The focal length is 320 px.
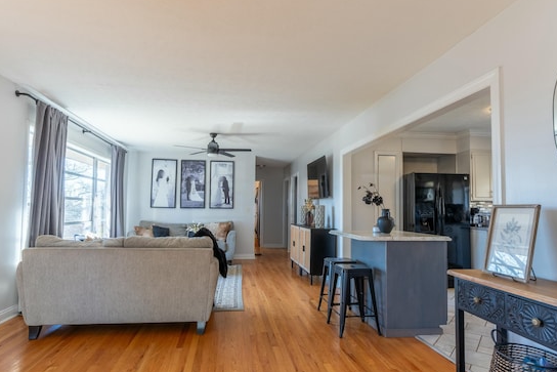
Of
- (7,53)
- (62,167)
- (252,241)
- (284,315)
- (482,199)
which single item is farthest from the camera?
(252,241)

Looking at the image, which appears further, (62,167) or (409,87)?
(62,167)

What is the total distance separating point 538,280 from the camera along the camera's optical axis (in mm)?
1661

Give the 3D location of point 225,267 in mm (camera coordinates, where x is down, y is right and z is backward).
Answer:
(840, -541, -3269)

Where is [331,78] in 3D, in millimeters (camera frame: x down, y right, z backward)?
(-1020, 500, -3107)

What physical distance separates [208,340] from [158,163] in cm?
527

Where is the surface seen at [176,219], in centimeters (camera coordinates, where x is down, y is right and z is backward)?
(76, -229, -718)

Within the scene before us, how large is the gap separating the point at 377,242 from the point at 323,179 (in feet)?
8.36

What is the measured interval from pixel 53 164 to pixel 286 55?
3.09 m

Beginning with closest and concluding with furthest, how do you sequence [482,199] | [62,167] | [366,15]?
1. [366,15]
2. [62,167]
3. [482,199]

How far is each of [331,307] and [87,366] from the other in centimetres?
210

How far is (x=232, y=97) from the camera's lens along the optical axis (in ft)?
11.9

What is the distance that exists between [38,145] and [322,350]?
3.66m

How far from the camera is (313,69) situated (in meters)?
2.90

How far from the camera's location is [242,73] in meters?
2.99

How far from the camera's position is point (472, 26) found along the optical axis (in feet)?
7.28

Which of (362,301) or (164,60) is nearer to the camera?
(164,60)

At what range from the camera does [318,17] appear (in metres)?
2.13

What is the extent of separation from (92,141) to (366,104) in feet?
14.9

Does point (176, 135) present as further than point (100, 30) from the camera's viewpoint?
Yes

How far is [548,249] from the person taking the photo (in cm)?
172

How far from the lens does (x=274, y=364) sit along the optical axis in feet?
7.67

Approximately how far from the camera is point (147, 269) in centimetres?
284
